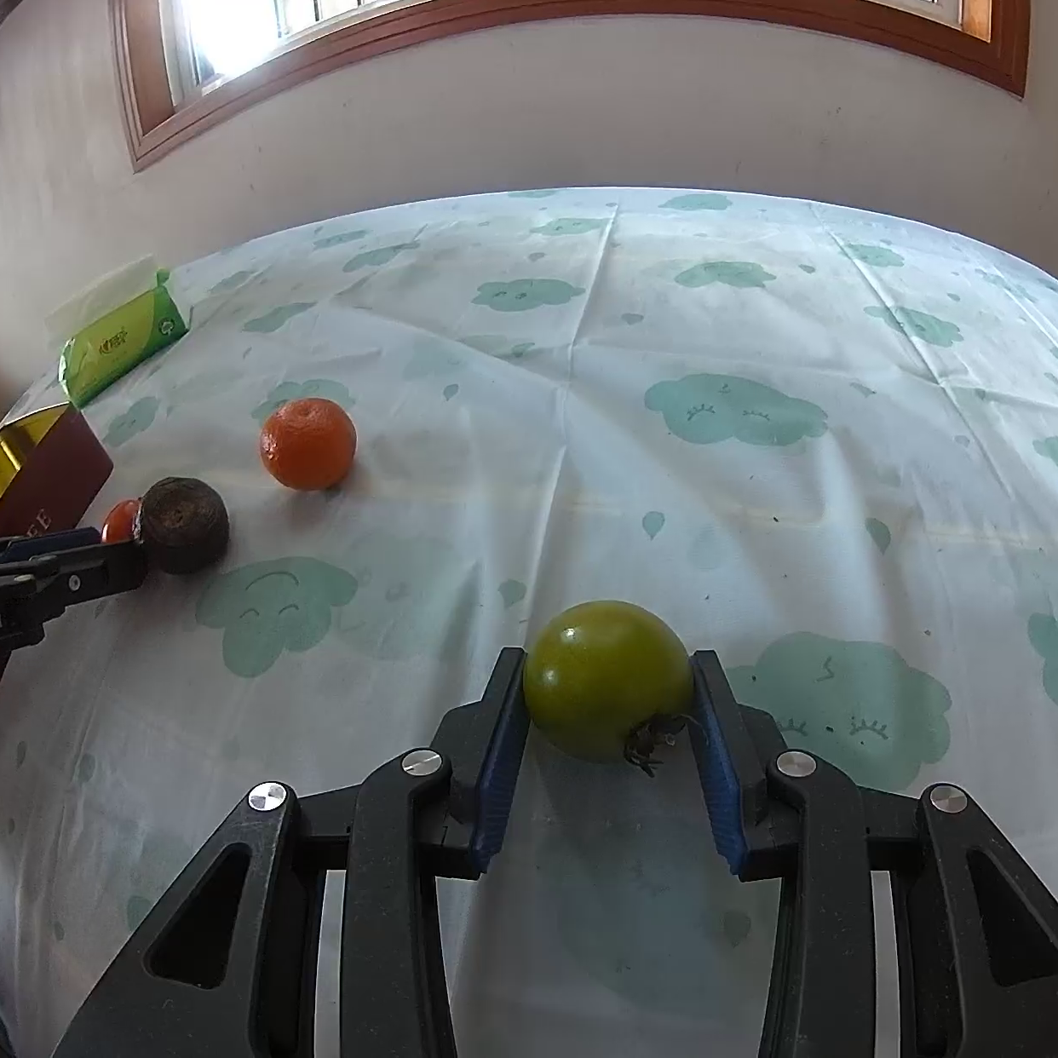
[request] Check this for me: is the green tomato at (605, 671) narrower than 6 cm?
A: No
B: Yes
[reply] B: Yes
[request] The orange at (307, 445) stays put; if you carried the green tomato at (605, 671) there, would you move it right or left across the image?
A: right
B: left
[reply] B: left
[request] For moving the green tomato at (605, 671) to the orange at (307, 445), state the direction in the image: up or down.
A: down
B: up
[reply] B: up
